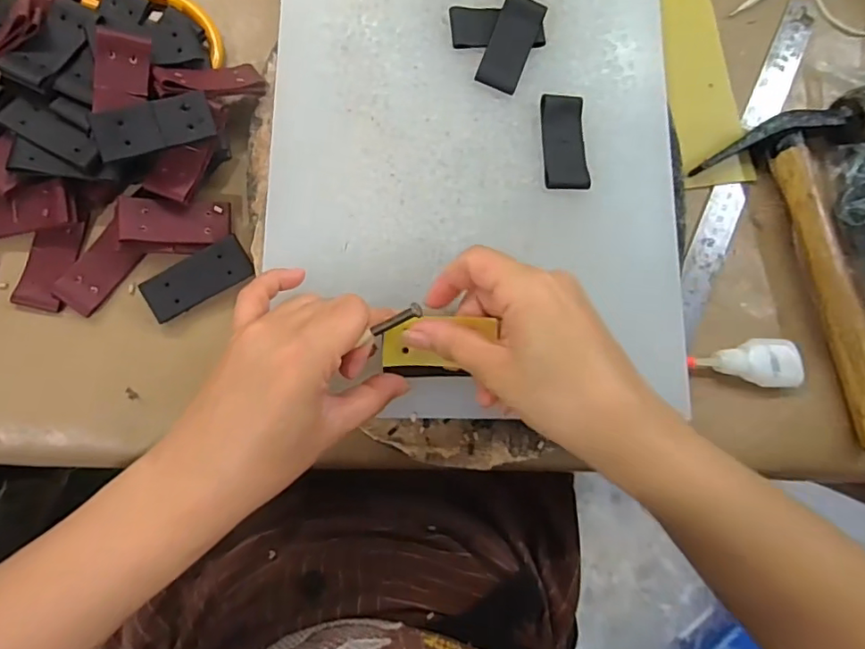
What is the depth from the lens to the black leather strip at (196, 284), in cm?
32.3
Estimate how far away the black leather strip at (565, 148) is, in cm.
33.6
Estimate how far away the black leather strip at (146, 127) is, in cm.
29.6
